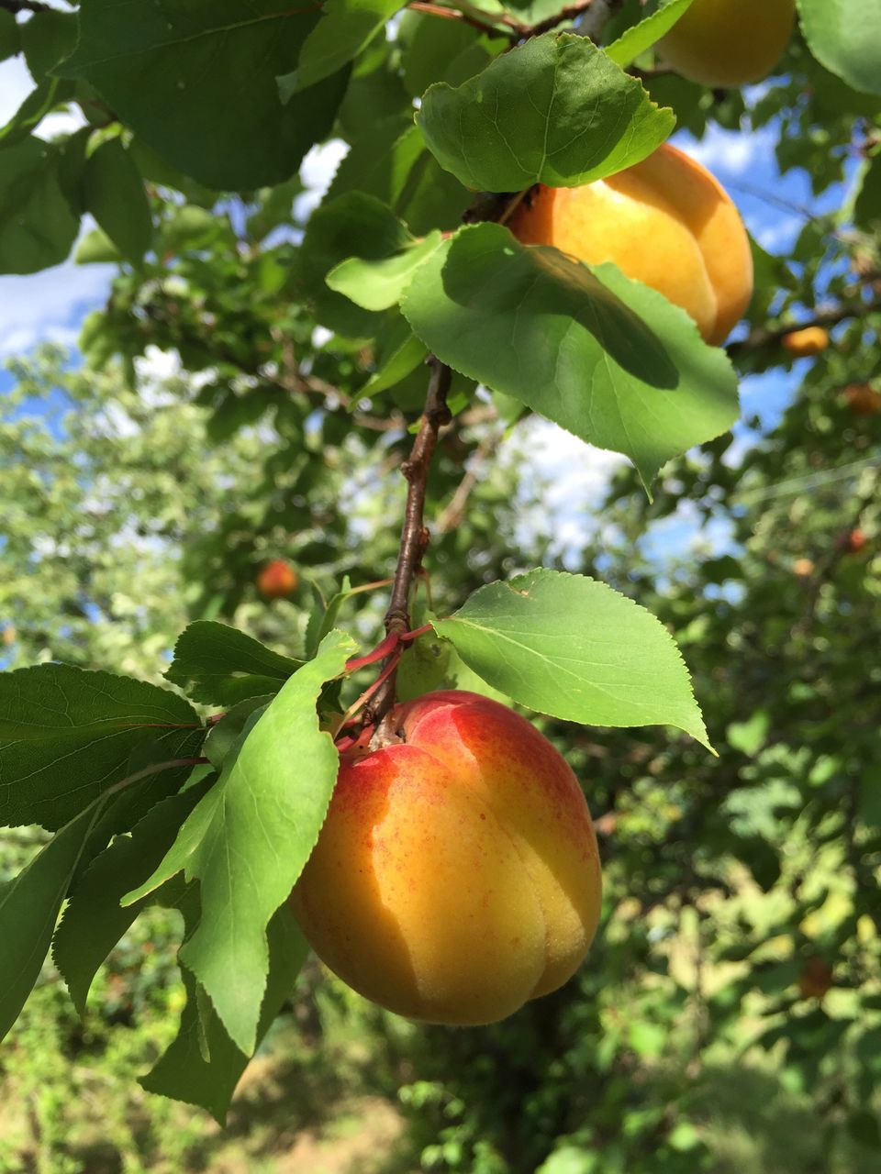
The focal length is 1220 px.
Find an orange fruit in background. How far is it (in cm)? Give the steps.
Location: (653, 235)
Edge pixels: (538, 188), (752, 272)
Size in the image = √((752 − 538)² + (272 − 188)²) = 230 px
Real size ≈ 4.7 cm
Depth = focal length × real size / size in the image = 1220 × 4.7 / 230 = 24.9 cm
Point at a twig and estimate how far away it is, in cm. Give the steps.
Location: (410, 531)
Edge pixels: (378, 738), (439, 361)
Size in the image = √((439 − 378)² + (738 − 361)²) = 382 px
Real size ≈ 7.1 cm
Depth = focal length × real size / size in the image = 1220 × 7.1 / 382 = 22.7 cm
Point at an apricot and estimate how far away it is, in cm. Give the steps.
Location: (453, 866)
Edge pixels: (426, 1020), (486, 699)
Size in the image = √((486 − 426)² + (1020 − 699)²) = 327 px
Real size ≈ 5.4 cm
Depth = focal length × real size / size in the image = 1220 × 5.4 / 327 = 20.1 cm
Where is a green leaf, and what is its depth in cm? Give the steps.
Location: (256, 839)
Edge pixels: (225, 1026), (334, 632)
Size in the image = √((334 − 225)² + (1026 − 632)²) = 409 px
Real size ≈ 5.9 cm
Depth = focal length × real size / size in the image = 1220 × 5.9 / 409 = 17.6 cm
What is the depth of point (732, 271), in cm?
25.9
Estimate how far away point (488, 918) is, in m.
0.199
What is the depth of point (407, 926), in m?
0.197
